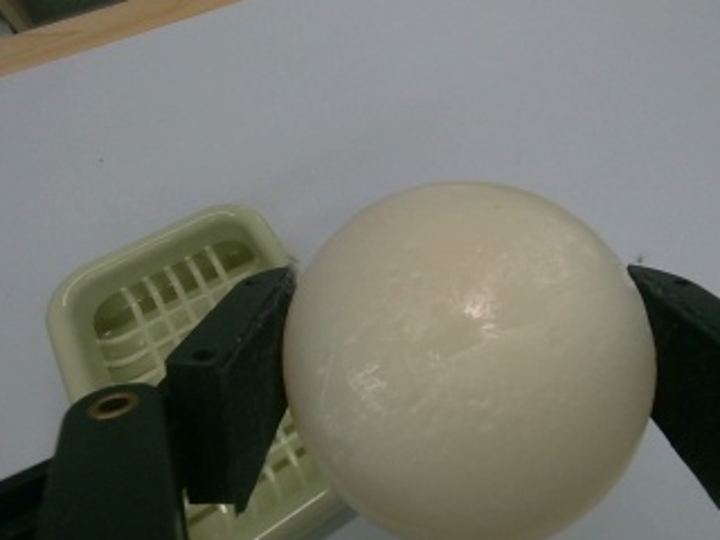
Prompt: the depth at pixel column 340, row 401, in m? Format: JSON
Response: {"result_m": 0.074}

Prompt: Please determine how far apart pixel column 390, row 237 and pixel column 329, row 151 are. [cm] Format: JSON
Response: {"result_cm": 18.4}

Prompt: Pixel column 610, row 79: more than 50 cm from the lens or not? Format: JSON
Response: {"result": false}

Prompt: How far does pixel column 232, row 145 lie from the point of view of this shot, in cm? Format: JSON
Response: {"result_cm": 26.1}

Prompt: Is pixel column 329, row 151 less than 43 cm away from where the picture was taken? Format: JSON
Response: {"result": true}

